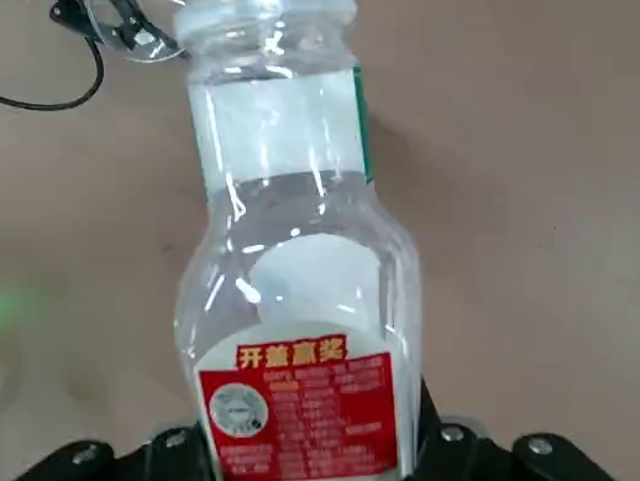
How far is the bottle located at x=298, y=310 from where the picture was taken?
3.9 in.

How wide do my fingers need to spread to hold the red-and-white label located at x=303, y=412?
1.6 in.

In this picture, how far from the camera is the red-and-white label located at x=303, y=412?
4.0 in.

